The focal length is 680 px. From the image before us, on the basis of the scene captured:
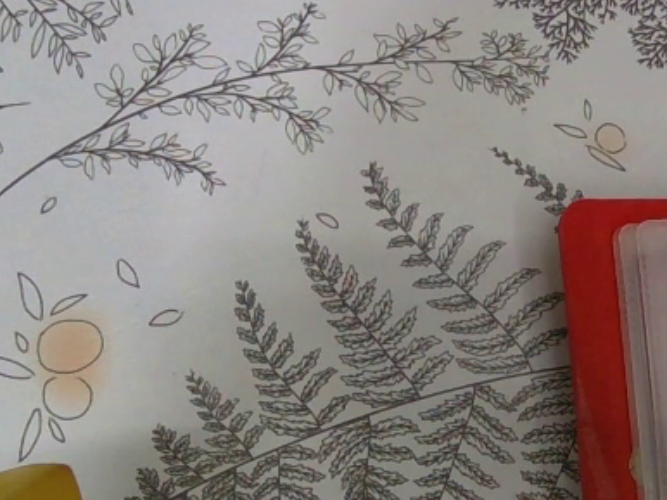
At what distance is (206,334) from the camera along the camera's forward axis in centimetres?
14.3

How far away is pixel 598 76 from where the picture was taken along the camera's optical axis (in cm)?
15.3

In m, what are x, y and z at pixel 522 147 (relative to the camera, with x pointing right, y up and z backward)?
(0.043, 0.023, -0.150)

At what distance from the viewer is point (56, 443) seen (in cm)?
13.9

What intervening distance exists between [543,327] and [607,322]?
0.045ft

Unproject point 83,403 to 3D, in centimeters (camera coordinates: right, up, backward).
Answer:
(-5.0, -3.1, -14.0)

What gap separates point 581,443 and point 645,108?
0.258 ft

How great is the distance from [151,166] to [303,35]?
0.147ft

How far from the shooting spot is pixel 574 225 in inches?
5.33

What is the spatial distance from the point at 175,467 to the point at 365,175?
7.2cm

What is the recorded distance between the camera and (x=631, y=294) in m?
0.134

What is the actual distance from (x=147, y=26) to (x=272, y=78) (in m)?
0.030

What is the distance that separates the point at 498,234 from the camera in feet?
0.480

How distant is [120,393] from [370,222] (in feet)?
0.204

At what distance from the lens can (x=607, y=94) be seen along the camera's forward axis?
0.499ft

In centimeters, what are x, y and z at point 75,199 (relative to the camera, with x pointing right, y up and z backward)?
(-5.4, 1.1, -14.7)

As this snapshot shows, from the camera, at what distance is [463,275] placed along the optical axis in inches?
5.70

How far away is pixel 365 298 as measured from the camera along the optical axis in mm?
144
